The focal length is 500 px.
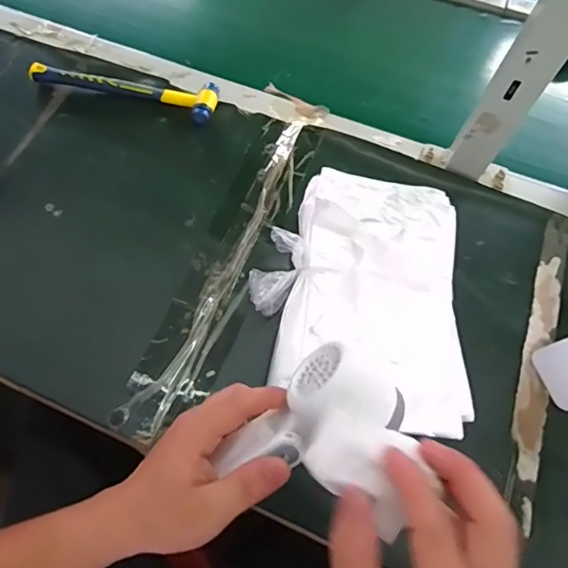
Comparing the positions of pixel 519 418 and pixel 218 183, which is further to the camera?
pixel 218 183

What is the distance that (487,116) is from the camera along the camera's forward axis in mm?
508

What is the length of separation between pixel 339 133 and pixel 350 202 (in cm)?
14.6

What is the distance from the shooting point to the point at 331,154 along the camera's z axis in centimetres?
58.1

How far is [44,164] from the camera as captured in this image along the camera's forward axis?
55.4cm

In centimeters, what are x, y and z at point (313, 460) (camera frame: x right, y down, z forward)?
(1.5, 9.4, 28.3)

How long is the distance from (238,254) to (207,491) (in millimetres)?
264

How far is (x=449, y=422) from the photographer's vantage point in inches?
17.36

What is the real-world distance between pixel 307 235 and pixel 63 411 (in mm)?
286

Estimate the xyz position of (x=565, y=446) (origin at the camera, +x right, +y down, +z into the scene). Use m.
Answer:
(0.252, 0.144, 0.491)

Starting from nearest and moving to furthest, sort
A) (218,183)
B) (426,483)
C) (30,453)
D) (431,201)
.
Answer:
(426,483) < (431,201) < (218,183) < (30,453)

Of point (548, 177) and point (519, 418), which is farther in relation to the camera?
point (548, 177)

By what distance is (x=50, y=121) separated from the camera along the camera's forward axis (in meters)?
0.586

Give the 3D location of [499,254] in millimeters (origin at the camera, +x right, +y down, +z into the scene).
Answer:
(232, -34, 558)

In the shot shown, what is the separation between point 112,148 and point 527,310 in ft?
1.622

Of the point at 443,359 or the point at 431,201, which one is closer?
the point at 443,359

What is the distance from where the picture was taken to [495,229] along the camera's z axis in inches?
22.42

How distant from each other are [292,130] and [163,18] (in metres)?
0.351

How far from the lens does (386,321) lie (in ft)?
1.513

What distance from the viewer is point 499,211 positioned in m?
0.579

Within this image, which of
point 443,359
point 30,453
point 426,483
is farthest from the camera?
point 30,453

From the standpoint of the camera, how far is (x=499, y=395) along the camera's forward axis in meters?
0.497

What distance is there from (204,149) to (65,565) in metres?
0.430
